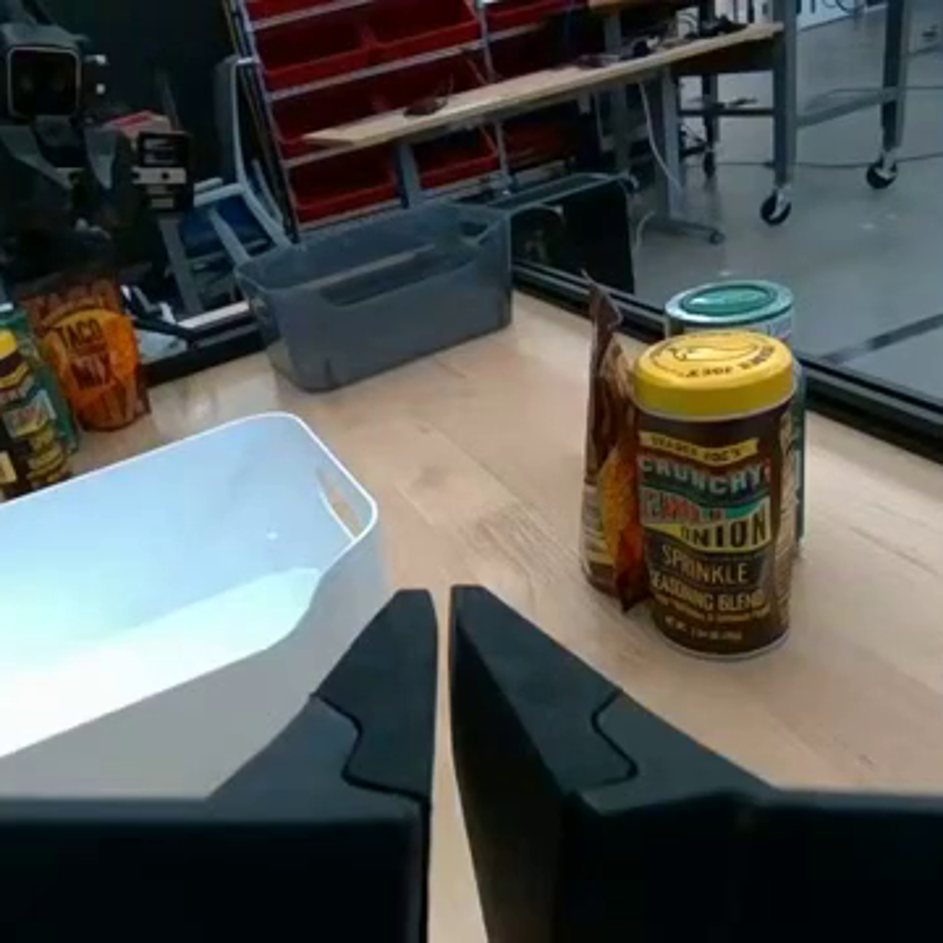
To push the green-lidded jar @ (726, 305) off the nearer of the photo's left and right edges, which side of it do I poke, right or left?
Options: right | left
left

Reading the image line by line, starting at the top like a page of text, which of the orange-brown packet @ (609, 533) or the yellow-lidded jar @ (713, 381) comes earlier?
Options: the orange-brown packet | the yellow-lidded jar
the yellow-lidded jar

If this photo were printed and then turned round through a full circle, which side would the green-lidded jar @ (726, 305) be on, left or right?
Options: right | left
right

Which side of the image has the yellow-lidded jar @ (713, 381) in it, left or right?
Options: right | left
right

